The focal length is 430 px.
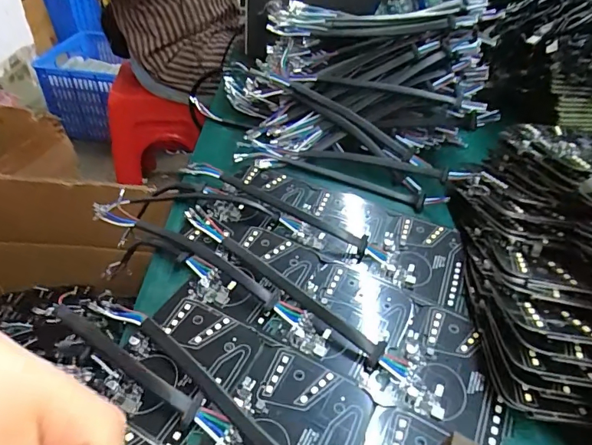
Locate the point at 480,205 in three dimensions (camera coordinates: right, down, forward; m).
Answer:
(0.163, -0.015, 0.380)

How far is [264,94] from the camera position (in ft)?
1.617

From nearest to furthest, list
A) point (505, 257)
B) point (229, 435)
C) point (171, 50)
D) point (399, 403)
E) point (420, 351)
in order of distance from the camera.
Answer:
point (229, 435) → point (399, 403) → point (420, 351) → point (505, 257) → point (171, 50)

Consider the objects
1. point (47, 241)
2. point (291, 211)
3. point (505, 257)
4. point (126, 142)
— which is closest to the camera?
point (505, 257)

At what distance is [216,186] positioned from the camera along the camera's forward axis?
1.347 ft

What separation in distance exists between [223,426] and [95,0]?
2.281 metres

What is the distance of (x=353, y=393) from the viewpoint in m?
0.269

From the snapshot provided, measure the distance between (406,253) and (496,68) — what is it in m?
0.329

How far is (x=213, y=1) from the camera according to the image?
1.003m

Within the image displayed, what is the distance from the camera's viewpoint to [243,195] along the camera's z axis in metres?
0.394

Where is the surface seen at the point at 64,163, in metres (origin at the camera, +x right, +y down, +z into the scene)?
(-0.713, -0.183, 1.323)

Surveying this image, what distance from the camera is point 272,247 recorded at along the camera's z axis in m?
0.359

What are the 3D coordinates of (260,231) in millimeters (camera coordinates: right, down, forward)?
(-31, 8, 374)

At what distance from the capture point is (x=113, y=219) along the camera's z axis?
1.245ft

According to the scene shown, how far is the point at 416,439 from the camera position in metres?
0.250

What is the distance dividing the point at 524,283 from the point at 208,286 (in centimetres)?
22.3

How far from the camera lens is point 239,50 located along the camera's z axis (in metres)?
0.699

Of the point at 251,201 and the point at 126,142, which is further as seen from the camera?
the point at 126,142

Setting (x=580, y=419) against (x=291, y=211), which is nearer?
(x=580, y=419)

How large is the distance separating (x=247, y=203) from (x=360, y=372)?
179mm

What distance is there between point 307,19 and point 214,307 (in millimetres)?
356

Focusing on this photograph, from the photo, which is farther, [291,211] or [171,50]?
[171,50]

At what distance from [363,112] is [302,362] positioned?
0.923 ft
